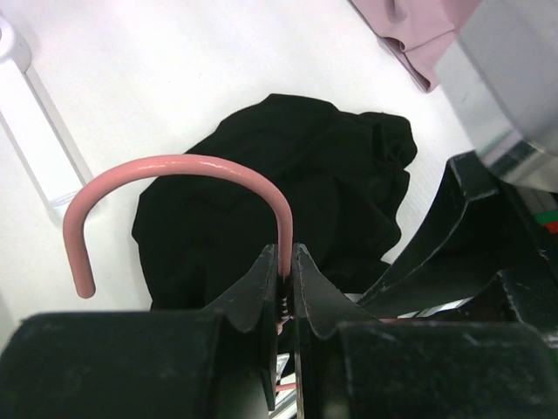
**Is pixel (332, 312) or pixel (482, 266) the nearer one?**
Pixel (332, 312)

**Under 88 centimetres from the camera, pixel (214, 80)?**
Yep

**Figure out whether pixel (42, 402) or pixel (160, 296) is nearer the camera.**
Pixel (42, 402)

